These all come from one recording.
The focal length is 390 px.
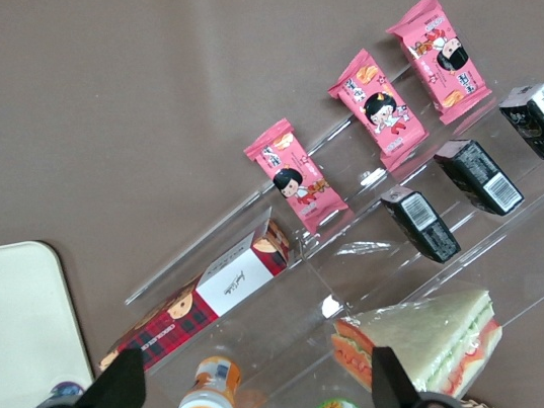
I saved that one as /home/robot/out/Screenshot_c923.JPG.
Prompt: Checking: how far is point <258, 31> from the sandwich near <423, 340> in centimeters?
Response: 38.6

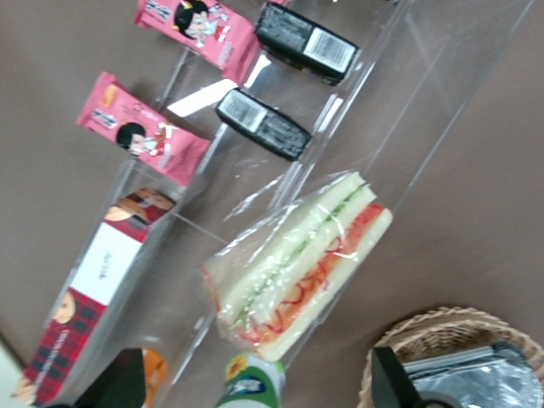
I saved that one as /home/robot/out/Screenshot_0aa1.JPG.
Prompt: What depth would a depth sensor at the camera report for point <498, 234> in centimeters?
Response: 44.1

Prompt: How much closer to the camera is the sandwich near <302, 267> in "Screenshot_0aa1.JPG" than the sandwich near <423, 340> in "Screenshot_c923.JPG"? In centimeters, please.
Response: 5.2

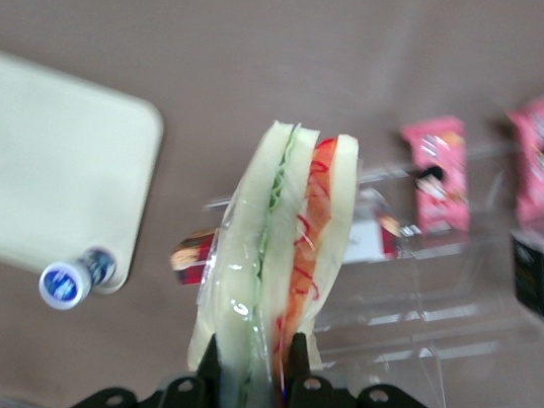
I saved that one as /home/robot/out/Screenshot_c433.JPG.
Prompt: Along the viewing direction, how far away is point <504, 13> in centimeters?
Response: 44.0

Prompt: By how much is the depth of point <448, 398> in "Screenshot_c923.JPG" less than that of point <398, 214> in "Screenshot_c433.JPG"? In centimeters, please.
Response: 38.5

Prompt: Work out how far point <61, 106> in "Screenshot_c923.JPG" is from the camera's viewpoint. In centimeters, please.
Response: 50.4

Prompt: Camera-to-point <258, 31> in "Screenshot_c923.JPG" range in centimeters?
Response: 47.4

